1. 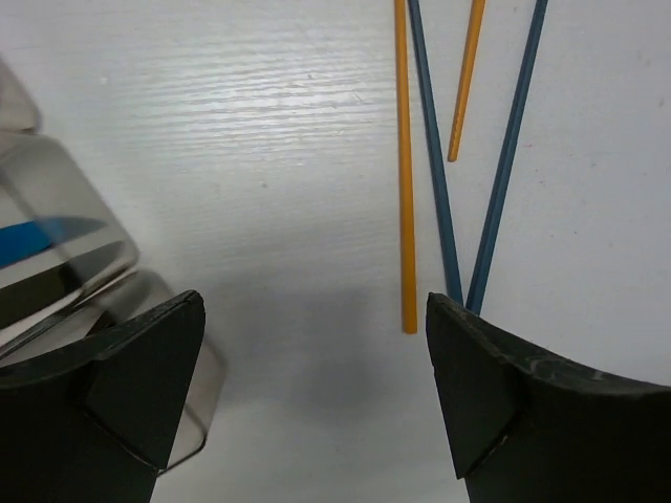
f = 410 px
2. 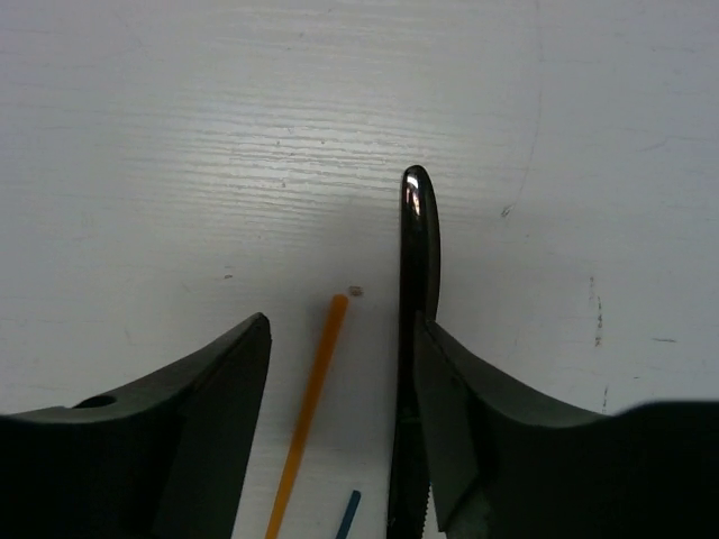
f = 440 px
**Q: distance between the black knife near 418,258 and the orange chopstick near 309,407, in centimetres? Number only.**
8.4

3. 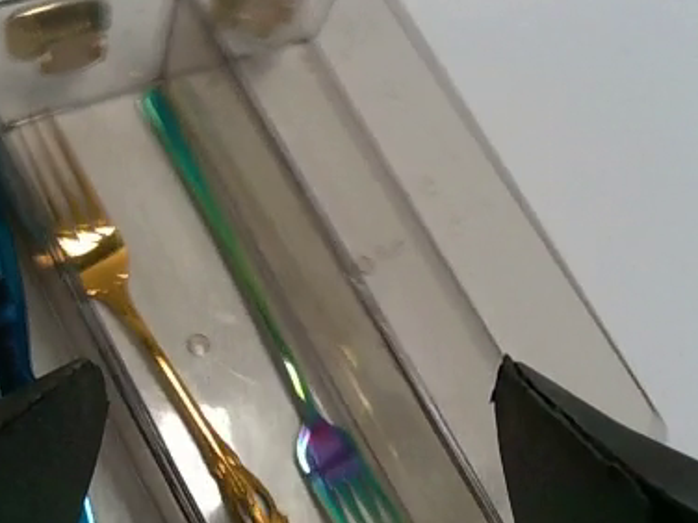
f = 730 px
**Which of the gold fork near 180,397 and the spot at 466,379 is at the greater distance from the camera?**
spot at 466,379

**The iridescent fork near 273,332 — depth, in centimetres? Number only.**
28.8

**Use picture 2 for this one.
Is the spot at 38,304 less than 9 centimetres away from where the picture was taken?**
No

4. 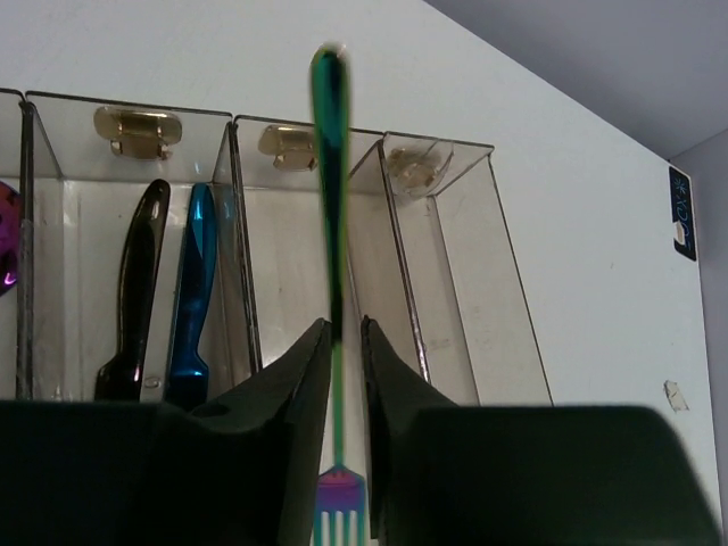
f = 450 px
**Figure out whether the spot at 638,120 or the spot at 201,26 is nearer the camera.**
spot at 201,26

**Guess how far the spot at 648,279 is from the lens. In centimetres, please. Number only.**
41.3

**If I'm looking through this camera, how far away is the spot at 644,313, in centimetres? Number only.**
39.5

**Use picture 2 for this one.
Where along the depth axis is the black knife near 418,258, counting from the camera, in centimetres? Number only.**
18.7

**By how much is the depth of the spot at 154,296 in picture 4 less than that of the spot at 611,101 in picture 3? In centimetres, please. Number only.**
18.1

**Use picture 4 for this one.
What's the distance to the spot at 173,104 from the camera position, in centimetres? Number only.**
26.6

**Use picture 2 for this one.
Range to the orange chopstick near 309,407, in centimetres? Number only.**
20.1

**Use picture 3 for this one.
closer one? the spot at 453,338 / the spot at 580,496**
spot at 580,496

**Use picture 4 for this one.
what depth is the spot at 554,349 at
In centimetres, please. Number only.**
33.7

